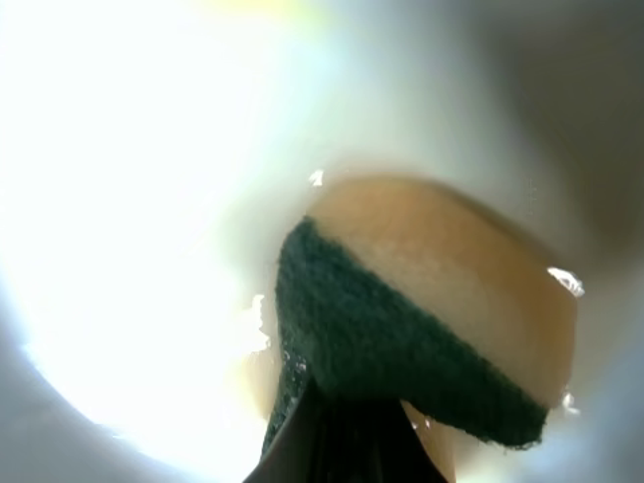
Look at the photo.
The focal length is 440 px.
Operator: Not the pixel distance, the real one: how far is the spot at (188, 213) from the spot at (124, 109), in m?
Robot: 0.020 meters
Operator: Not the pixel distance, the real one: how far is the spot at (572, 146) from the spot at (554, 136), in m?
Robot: 0.004 meters
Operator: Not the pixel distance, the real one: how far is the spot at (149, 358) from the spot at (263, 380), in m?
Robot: 0.026 meters
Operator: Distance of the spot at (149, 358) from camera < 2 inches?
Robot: no
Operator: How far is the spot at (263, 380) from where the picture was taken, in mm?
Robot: It's 102 millimeters away.
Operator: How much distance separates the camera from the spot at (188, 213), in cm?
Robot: Approximately 8.3 centimeters.
